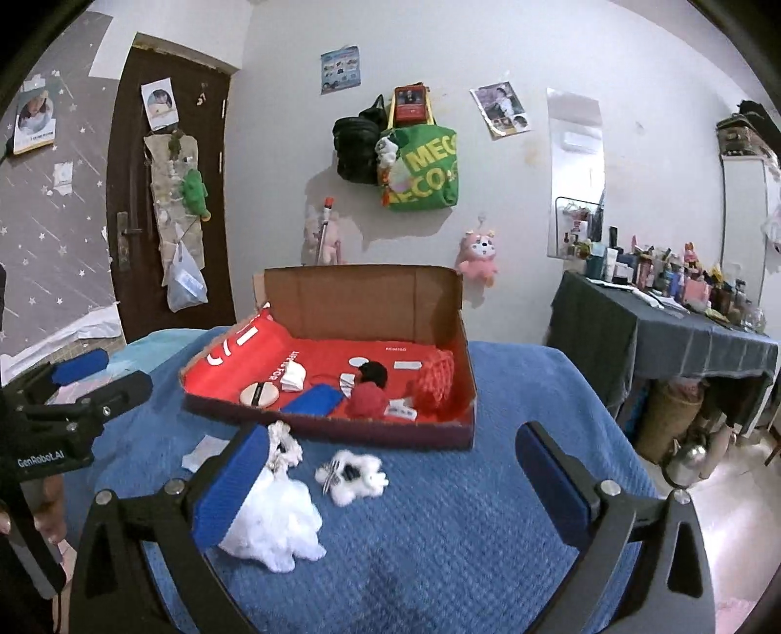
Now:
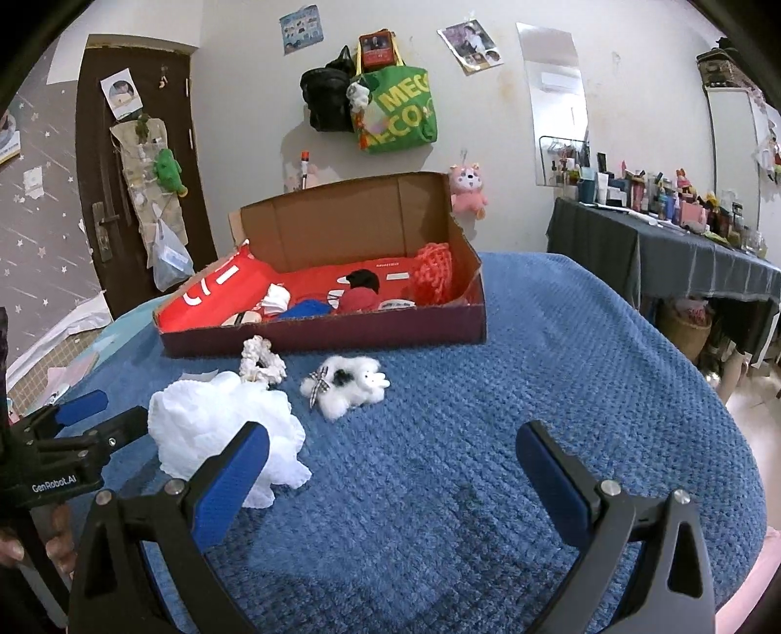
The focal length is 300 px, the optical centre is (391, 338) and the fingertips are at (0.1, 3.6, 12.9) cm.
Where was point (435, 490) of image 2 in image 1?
[413, 571]
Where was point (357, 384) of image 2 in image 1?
[363, 482]
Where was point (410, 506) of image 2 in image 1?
[395, 580]
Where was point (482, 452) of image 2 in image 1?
[452, 547]
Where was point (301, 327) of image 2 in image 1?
[318, 423]
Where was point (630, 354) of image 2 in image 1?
[595, 469]
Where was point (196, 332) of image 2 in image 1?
[220, 402]
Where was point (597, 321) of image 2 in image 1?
[574, 432]
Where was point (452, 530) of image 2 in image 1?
[422, 599]
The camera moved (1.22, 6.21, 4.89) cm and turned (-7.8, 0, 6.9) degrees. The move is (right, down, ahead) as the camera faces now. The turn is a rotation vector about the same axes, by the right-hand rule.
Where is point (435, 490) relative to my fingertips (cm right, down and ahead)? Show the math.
Match in image 1: (413, 571)
Lens distortion: too large to triangulate
Estimated depth: about 14.2 cm
Right of the camera: about 2.3 cm
Down from the camera: about 8.0 cm
Offset = (right, down, depth) - fingertips = (2.3, 8.0, 14.2) - (0.1, 3.6, 12.9) = (2.2, 4.4, 1.3) cm
Would closing now pinch that exact spot? no
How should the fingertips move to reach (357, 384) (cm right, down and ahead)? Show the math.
Match in image 1: (363, 482)
Lens distortion: too large to triangulate
Estimated depth: about 20.6 cm
Right of the camera = (x - centre x) * depth / focal length = (357 - 391) * 20.6 / 300 = -2.3 cm
Down from the camera = (y - centre y) * depth / focal length = (384 - 338) * 20.6 / 300 = 3.2 cm
Offset = (right, down, depth) - fingertips = (-2.3, 3.2, 20.6) - (0.1, 3.6, 12.9) = (-2.4, -0.4, 7.7) cm
Would closing now pinch that exact spot? no
